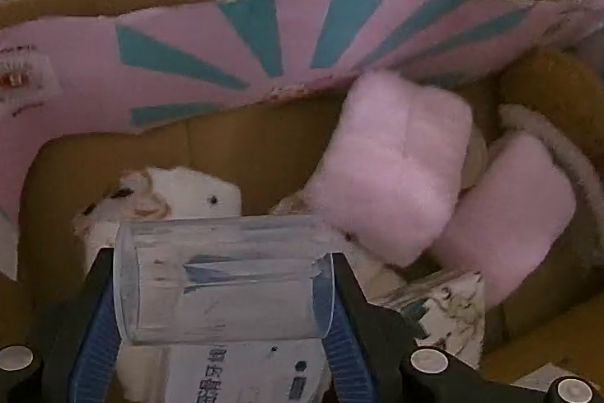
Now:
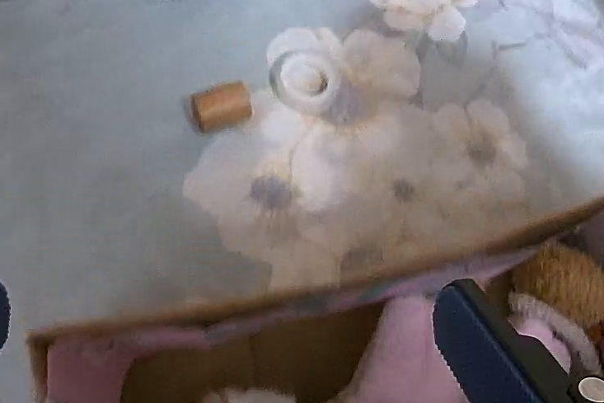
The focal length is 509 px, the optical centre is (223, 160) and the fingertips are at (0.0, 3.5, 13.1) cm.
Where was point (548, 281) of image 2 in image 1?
[544, 87]
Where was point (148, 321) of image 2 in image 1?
[48, 2]
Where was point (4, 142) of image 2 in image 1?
out of view
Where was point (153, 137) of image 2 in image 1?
out of view
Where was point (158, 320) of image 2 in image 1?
[61, 0]
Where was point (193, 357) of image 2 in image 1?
[117, 143]
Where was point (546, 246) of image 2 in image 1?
[539, 45]
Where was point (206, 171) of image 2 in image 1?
out of view
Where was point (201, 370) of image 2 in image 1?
[126, 158]
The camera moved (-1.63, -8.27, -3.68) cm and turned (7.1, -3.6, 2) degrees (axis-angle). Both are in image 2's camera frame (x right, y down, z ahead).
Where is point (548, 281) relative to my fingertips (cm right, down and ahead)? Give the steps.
Match in image 1: (544, 87)
Lens distortion: too large to triangulate
Depth by eye: about 23.7 cm
Right of the camera: about 18.2 cm
Down from the camera: about 6.8 cm
From the fingertips = (right, down, depth) - fingertips = (18.2, 6.8, 23.7) - (0.0, 3.5, 13.1) = (18.2, 3.3, 10.6) cm
Between the fingers? no
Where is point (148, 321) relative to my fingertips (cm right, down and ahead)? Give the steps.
Match in image 1: (48, 2)
Lens distortion: large, but it has little effect on this depth
With the camera's turn undone = (48, 2) rotated by (-7.1, 3.6, -2) degrees = (83, 77)
Parallax in y = 77 - 321 = -244 px
Pixels from centre = 77 - 160 = -83 px
Depth = (focal length * move down - pixels from centre * move ahead) / parallax = (509 * (-8.27) - (-83) * (-3.68)) / (-244) = (-4209.43 - 305.44) / (-244) = -4514.87 / (-244) = 18.5 cm
Right of the camera: about -2.8 cm
Down from the camera: about 6.1 cm
From the fingertips = (right, down, depth) - fingertips = (-2.8, 6.1, 18.5) - (0.0, 3.5, 13.1) = (-2.8, 2.6, 5.4) cm
Between the fingers? no
